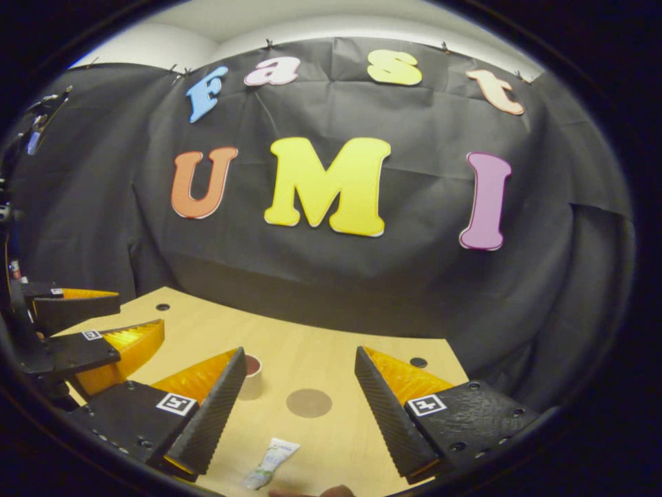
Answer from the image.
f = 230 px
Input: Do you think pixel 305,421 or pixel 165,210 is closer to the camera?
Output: pixel 305,421
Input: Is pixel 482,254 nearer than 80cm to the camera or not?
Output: yes
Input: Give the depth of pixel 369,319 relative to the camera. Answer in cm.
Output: 54.6cm
